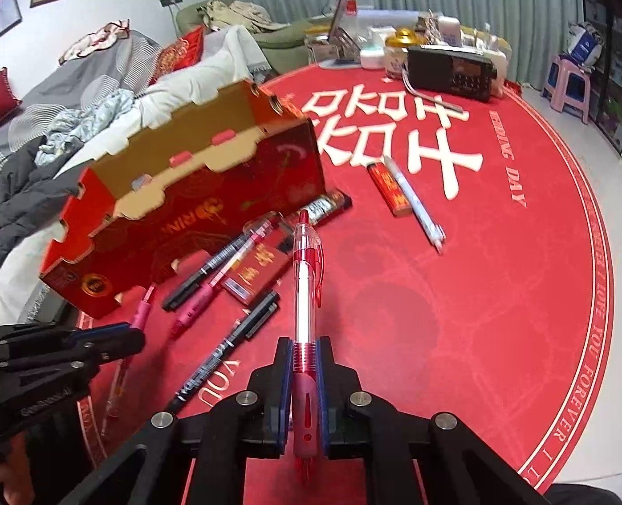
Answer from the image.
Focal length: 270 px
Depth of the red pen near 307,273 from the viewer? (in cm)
around 13.8cm
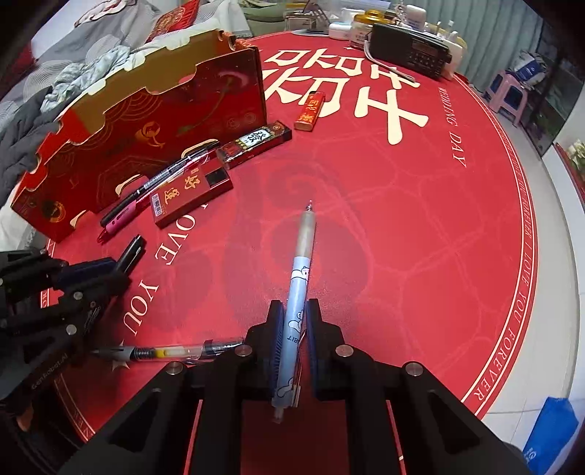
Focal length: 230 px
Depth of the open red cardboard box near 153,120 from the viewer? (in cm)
around 13.1cm
